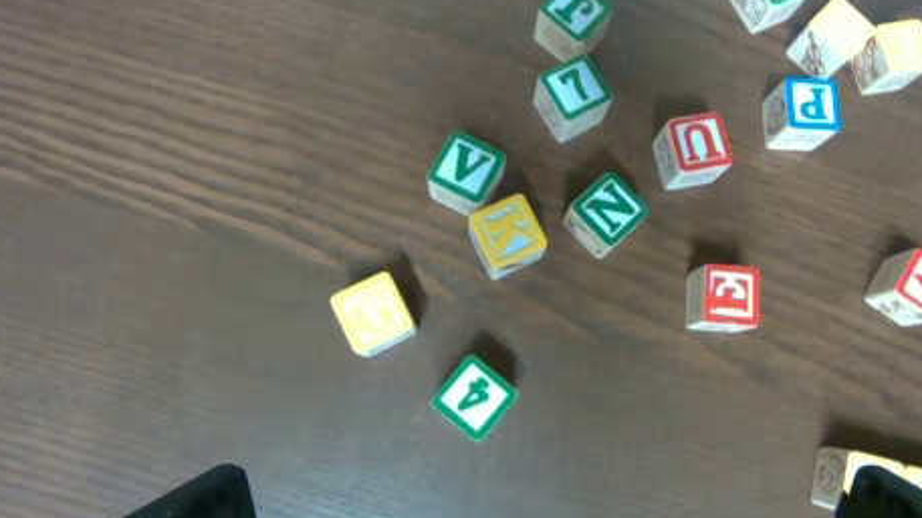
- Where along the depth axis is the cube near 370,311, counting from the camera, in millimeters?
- About 308mm.
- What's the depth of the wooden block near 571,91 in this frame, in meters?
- It's roughly 0.340m from the lens.
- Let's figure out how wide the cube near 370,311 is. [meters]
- I'd say 0.029m.
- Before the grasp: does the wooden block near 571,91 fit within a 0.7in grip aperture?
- Nope.
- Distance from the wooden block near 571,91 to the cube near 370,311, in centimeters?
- Straight line: 15.1cm.
